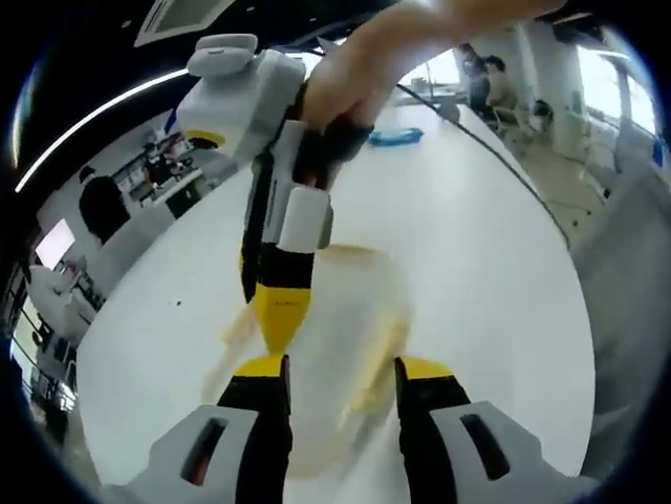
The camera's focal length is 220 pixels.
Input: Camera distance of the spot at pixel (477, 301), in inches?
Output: 7.5 in or so.
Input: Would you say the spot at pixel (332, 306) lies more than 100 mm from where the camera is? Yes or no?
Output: yes
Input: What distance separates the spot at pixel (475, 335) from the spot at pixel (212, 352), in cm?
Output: My estimate is 29.6 cm.
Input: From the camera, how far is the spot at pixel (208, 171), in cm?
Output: 152.2 cm from the camera.
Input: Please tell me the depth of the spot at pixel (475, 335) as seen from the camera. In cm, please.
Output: Approximately 16.6 cm.
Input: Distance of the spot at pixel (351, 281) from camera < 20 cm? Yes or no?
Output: no
